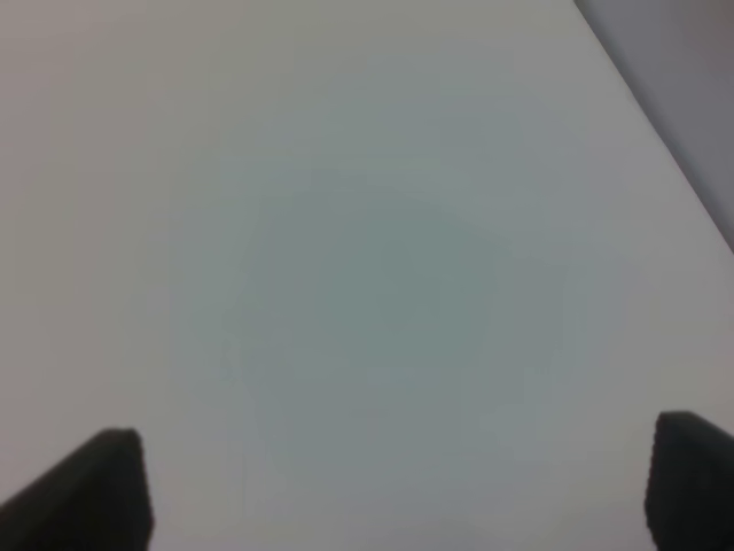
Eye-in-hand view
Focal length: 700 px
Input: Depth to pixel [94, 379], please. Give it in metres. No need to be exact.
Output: 0.40
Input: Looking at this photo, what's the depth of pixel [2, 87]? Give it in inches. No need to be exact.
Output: 22
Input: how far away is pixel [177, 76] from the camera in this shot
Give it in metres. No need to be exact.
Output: 0.56
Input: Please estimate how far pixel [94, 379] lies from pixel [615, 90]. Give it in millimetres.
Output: 424
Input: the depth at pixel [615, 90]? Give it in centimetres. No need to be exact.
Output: 54
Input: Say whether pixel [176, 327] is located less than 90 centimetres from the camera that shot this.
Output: yep
